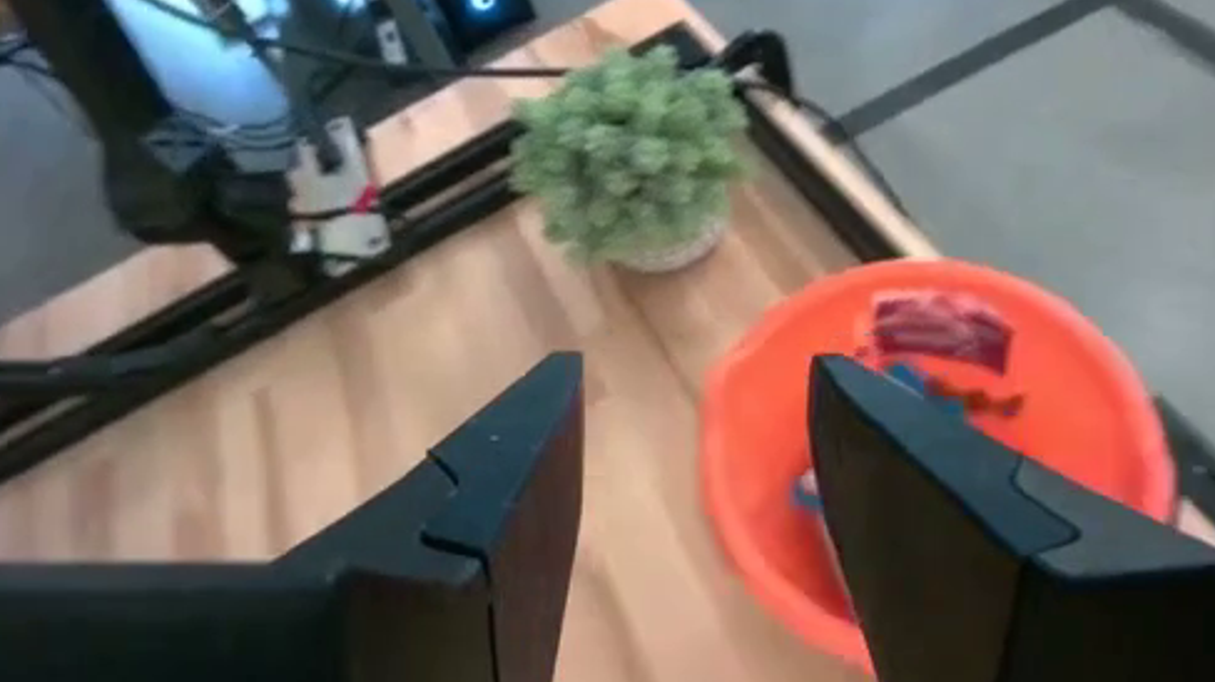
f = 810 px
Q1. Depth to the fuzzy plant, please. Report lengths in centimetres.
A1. 47.1

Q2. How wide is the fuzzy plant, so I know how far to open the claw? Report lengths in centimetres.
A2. 14.1

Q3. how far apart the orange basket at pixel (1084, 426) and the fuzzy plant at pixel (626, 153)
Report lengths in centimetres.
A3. 27.1

